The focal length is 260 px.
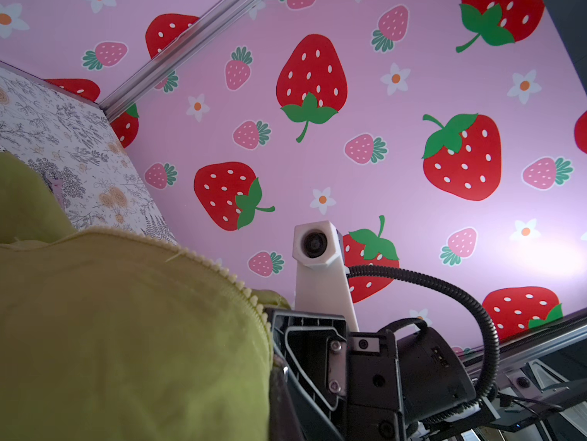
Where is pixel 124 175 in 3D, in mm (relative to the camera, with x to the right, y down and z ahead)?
(-387, -94, 561)

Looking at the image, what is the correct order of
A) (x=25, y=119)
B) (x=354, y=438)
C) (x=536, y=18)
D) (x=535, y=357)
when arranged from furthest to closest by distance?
1. (x=535, y=357)
2. (x=536, y=18)
3. (x=25, y=119)
4. (x=354, y=438)

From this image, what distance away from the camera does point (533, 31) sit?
622mm

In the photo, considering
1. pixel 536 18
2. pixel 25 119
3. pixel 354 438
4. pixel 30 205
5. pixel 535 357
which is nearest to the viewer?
pixel 354 438

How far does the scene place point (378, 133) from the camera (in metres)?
0.657

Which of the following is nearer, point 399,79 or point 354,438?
point 354,438

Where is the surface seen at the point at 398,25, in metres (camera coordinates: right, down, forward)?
(0.231, -0.406, 0.636)

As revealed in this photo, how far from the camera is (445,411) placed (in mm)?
203

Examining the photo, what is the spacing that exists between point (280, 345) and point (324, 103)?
63.1cm

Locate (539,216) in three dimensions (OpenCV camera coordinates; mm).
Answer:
(559, -7, 660)

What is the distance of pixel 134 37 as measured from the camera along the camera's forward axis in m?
0.552

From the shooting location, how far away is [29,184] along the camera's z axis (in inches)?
9.73

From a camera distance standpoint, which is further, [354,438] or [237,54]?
[237,54]

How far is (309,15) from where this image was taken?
64.5 centimetres

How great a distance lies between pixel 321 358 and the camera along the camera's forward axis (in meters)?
0.151

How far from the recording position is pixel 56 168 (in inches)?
15.54

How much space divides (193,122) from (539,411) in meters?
0.944

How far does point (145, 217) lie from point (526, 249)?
0.896 metres

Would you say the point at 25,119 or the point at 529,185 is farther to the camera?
the point at 529,185

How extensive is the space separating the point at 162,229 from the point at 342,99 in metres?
0.524

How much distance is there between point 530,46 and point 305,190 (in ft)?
1.779

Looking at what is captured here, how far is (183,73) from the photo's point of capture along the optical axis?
0.665m

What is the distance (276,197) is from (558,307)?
0.733m
